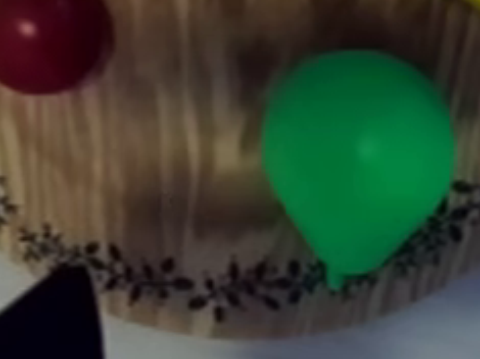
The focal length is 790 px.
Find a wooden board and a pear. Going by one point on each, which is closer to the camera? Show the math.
Wooden board: at (178, 64), depth: about 32.0 cm
Pear: at (356, 156), depth: about 26.4 cm
Comparison: 26.4 < 32.0
Answer: pear
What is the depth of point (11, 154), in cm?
33.0
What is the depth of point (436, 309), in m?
0.34
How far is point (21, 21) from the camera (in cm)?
27.2
